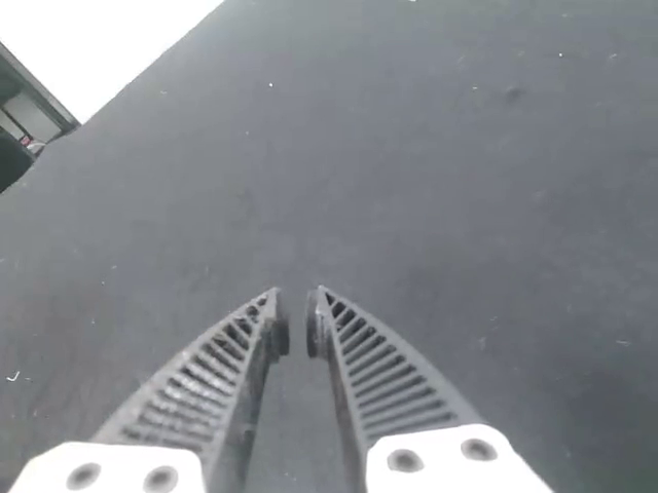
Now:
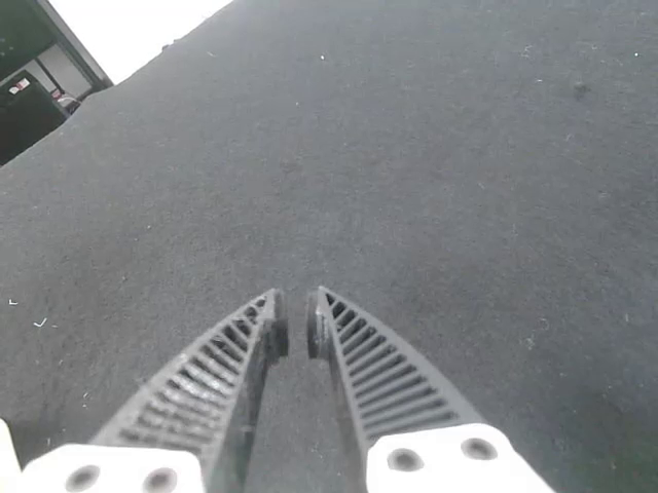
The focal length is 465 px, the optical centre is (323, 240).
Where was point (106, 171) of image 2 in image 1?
[70, 215]
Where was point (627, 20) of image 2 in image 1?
[554, 21]
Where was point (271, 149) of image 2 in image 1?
[230, 178]
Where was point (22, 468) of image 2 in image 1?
out of view
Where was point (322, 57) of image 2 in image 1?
[270, 84]
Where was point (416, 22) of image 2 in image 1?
[358, 42]
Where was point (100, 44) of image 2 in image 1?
[64, 88]
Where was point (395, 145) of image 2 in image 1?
[347, 162]
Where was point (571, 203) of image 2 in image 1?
[515, 202]
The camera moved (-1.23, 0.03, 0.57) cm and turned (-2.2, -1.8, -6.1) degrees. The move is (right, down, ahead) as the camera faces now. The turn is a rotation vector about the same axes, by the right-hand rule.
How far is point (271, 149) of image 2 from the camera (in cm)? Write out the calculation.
Same point in image 1: (230, 178)
Lens distortion: small
With the camera's turn undone = (230, 178) rotated by (2.2, 1.8, 6.1) degrees = (253, 151)
Parallax in x = 253 - 271 = -18 px
Pixels from centre = 253 - 323 = -70 px
Depth = (focal length * move right - pixels from centre * move ahead) / parallax = (465 * (-1.23) - (-70) * 0.57) / (-18) = (-571.95 - (-39.9)) / (-18) = -532.05 / (-18) = 29.6 cm
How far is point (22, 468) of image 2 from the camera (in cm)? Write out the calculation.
Same point in image 1: out of view, so can't triangulate
Depth by eye ~ 22.3 cm
